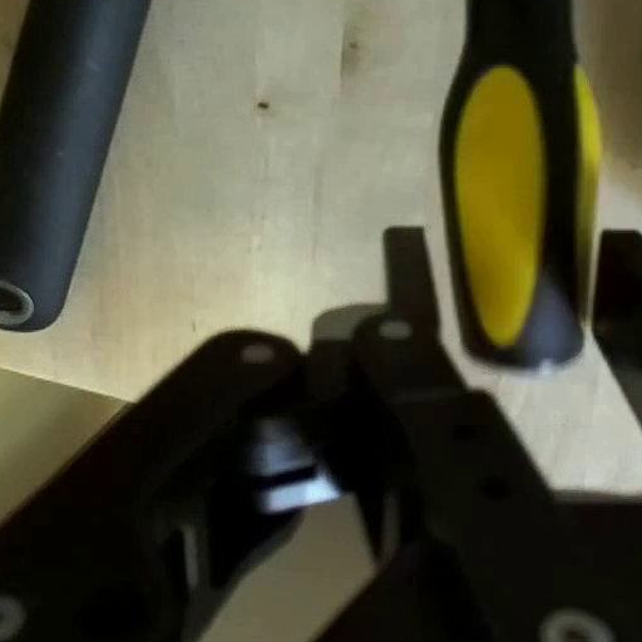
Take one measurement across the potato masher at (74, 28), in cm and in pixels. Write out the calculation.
Real span: about 2.7 cm
Edge pixels: (25, 15), (137, 46)
Apparent span = sqrt((137 - 25)^2 + (46 - 15)^2) = 116 px
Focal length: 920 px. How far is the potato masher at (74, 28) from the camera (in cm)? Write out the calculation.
Distance from the camera = focal length * real span / apparent span = 920 * 2.7 / 116 = 21.4 cm
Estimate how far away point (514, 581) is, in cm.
7.4
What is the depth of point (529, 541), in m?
0.079
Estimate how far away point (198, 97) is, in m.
0.240
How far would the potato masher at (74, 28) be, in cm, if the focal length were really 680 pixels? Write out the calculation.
Distance from the camera = focal length * real span / apparent span = 680 * 2.7 / 116 = 15.8 cm
